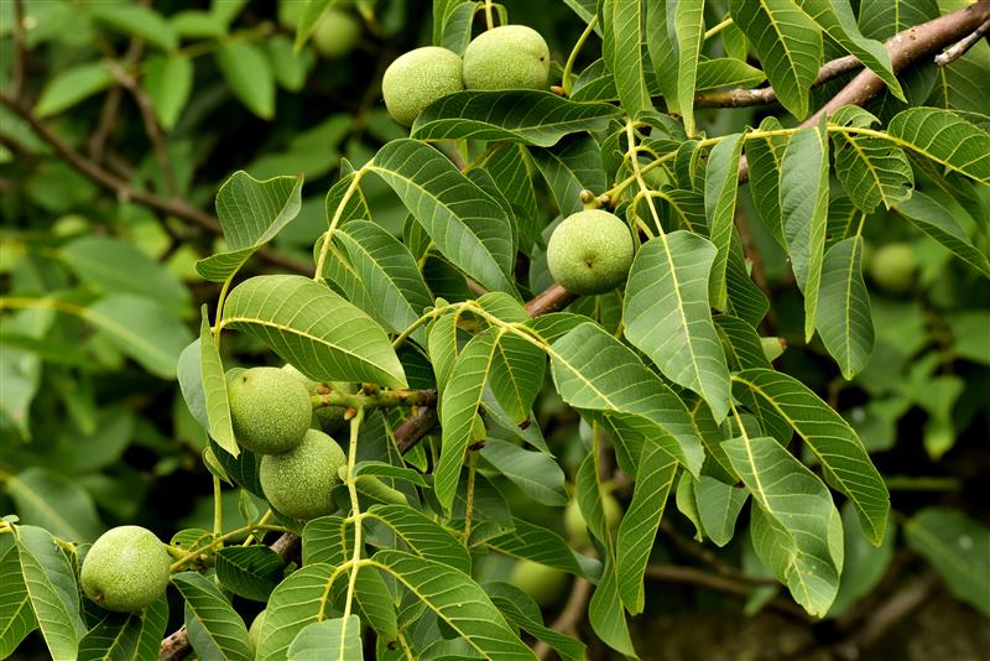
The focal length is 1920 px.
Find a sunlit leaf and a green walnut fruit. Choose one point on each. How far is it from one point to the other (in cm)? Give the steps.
Sunlit leaf: at (313, 329), depth ≈ 99.5 cm
Green walnut fruit: at (303, 477), depth ≈ 101.5 cm
Gap in the image plane ≈ 7.8 cm
Depth gap = 101.5 - 99.5 = 2.0 cm
Distance = √(gap in the image plane² + depth gap²) = √(7.8² + 2.0²) = 8.1 cm
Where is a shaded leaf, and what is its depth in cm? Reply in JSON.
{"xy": [791, 520], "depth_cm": 95.7}
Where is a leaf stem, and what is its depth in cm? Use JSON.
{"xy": [353, 513], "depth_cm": 98.9}
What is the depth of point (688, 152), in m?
1.04
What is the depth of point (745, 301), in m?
1.06
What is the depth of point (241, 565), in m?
1.04
